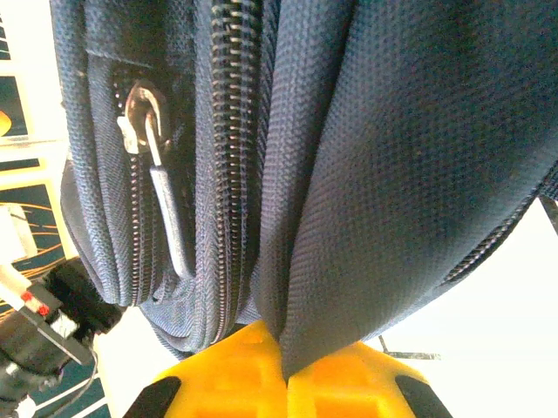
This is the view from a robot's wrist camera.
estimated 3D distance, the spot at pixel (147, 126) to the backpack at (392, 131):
0.052 m.
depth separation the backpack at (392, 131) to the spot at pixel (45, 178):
0.755 m.
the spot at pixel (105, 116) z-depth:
0.074 m.
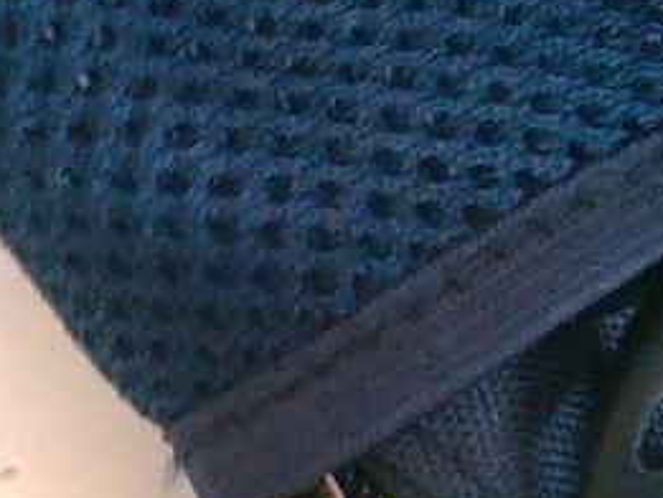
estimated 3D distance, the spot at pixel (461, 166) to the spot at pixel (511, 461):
0.022 m.
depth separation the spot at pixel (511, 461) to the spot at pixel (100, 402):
0.037 m.
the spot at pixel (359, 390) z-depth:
0.074 m.
